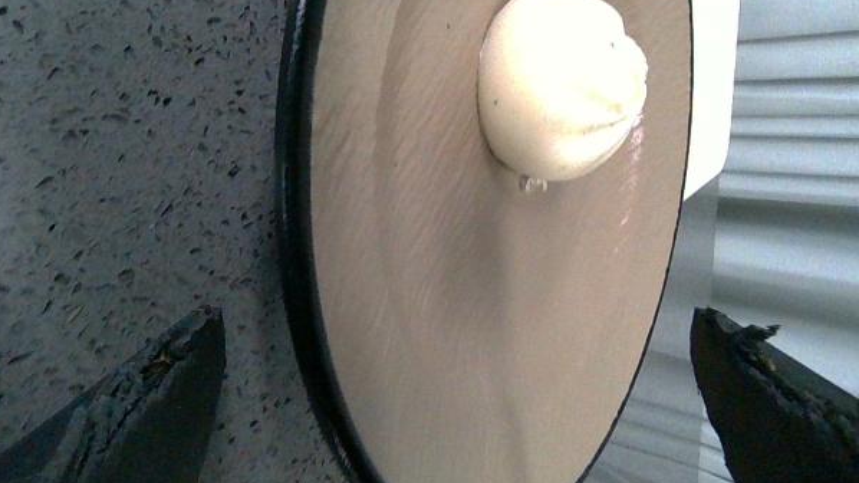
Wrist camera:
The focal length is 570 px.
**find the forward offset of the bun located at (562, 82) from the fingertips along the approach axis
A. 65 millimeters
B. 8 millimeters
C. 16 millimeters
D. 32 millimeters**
A.

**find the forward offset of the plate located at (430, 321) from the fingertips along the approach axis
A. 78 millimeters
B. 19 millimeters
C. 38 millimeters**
C.

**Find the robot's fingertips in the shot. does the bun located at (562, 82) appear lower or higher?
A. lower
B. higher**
B.

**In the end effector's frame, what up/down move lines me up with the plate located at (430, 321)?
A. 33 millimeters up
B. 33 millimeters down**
B.

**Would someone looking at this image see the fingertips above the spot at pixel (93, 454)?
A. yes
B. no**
A.

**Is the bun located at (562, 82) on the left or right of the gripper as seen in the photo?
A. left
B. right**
B.

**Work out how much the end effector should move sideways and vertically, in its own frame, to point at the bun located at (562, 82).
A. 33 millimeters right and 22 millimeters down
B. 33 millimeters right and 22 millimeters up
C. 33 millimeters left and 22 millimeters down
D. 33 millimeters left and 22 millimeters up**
B.

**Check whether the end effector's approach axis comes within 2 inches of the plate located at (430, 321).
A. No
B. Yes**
B.

